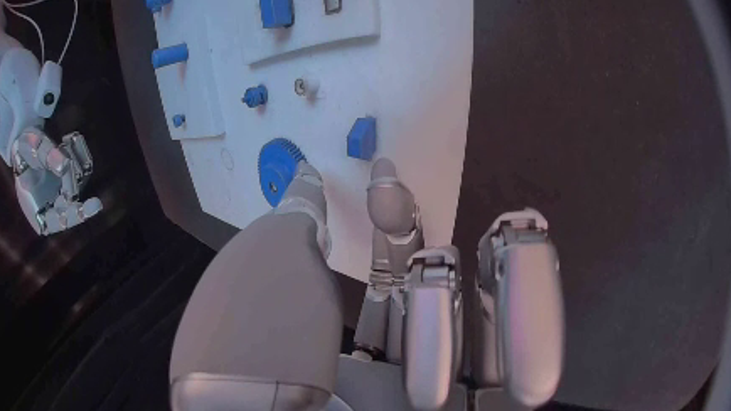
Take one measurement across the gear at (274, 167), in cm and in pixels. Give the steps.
Physical size ≈ 4.7 cm
Opposite edges: (261, 190), (290, 142)
Size in the image = sqrt((290 - 261)^2 + (190 - 142)^2) = 56 px
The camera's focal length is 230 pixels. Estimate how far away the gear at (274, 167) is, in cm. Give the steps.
Distance = focal length * physical size / size in the image = 230 * 4.7 / 56 = 19.3 cm
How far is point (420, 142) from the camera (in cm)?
13.6
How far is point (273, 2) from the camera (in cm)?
11.3
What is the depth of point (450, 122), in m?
0.121
